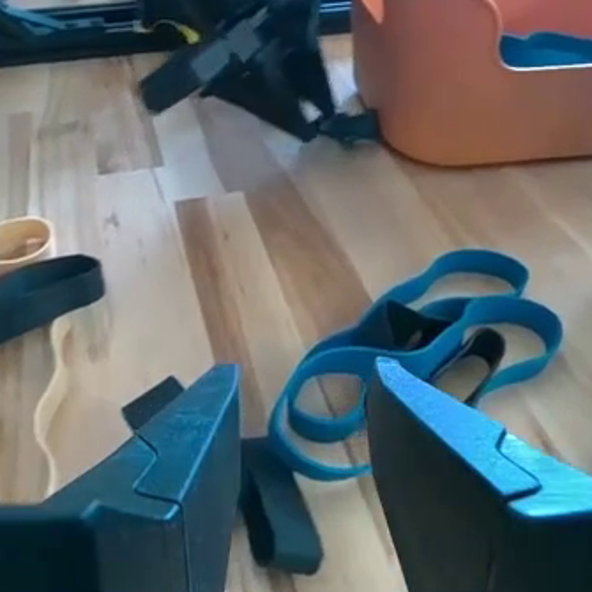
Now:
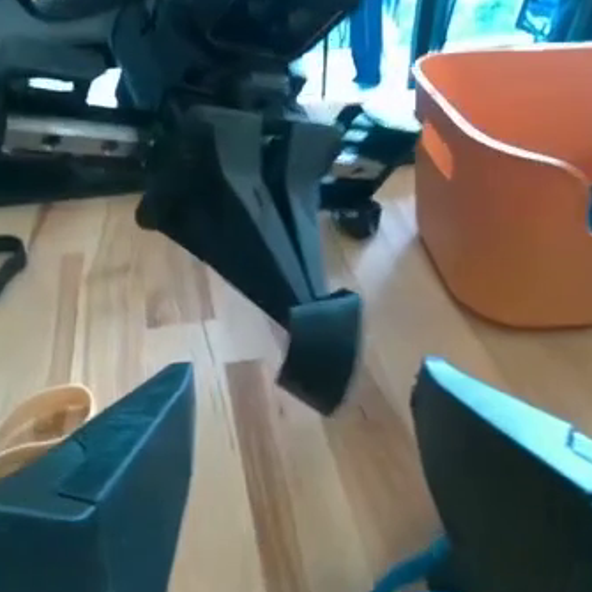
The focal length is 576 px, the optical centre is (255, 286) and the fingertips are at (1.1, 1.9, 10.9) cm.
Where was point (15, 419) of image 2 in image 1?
out of view
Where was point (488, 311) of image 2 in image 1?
[417, 153]
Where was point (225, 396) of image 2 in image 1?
[175, 227]
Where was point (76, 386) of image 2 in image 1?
[34, 218]
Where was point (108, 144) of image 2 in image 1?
out of view
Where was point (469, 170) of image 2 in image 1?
[395, 7]
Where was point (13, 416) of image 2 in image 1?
out of view
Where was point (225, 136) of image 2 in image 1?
out of view
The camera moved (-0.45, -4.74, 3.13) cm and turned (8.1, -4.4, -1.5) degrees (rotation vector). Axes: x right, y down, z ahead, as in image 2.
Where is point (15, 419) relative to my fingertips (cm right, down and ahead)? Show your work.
In image 1: out of view, so can't triangulate
Depth by eye ≈ 28.6 cm
Right of the camera ≈ -12.1 cm
Down from the camera ≈ 6.7 cm
From the fingertips = (right, down, depth) - fingertips = (-12.1, 6.7, 28.6) - (1.1, 1.9, 10.9) = (-13.2, 4.8, 17.7) cm
Between the fingers? no
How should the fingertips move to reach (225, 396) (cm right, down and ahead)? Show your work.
In image 1: (175, 227)
Lens distortion: small
With the camera's turn undone = (175, 227) rotated by (-8.1, 4.4, 1.5) degrees = (221, 307)
Parallax in y = 307 - 396 = -89 px
Pixels from centre = 307 - 286 = 21 px
Depth = (focal length × move down - pixels from centre × move ahead) / parallax = (576 × (-4.74) - 21 × 3.13) / (-89) = (-2730.24 - 65.73) / (-89) = -2795.97 / (-89) = 31.4 cm
Right of the camera = (x - centre x) × depth / focal length = (225 - 255) × 31.4 / 576 = -1.6 cm
Down from the camera = (y - centre y) × depth / focal length = (396 - 286) × 31.4 / 576 = 6.0 cm
From the fingertips = (right, down, depth) - fingertips = (-1.6, 6.0, 31.4) - (1.1, 1.9, 10.9) = (-2.7, 4.1, 20.5) cm
Between the fingers? no
